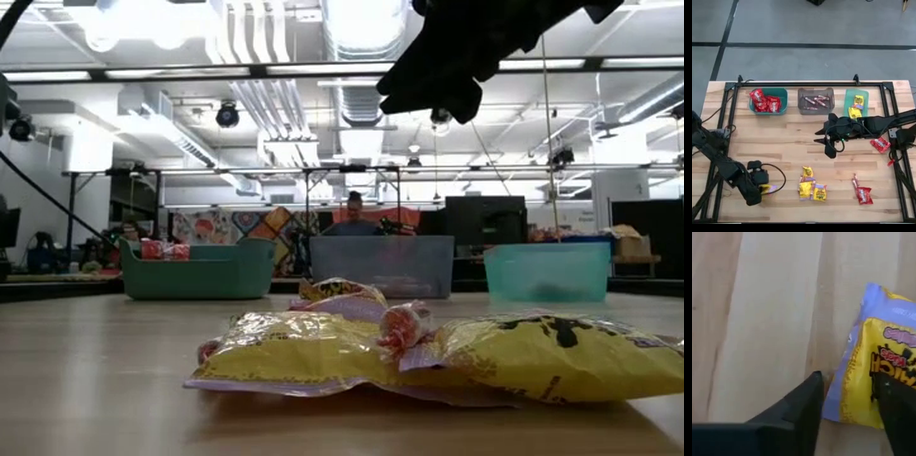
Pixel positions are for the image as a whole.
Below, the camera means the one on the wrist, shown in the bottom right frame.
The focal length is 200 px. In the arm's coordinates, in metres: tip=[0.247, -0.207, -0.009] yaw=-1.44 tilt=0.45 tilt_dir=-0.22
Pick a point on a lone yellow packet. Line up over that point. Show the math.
Lone yellow packet: pixel (913, 372)
Spot straight below the gripper: (849, 381)
Gap right in the image ≈ 0.021 m
Gap up in the image ≈ 0.005 m
Image right, in the arm's axes = (cos(yaw), sin(yaw)) = (cos(-1.44), sin(-1.44)) = (0.130, -0.991)
Image up, in the arm's axes = (-sin(yaw), cos(yaw)) = (0.991, 0.130)
Move = gap right · image right + gap up · image up = 0.021 · (0.130, -0.991) + 0.005 · (0.991, 0.130) = (0.008, -0.020) m
New position = tip + move = (0.247, -0.207) + (0.008, -0.020) = (0.255, -0.227) m
Distance to move = √(0.008² + (-0.020)²) = 0.022 m
Lined up before the move (within 0.02 m)? 0.022 ≥ 0.02, so no
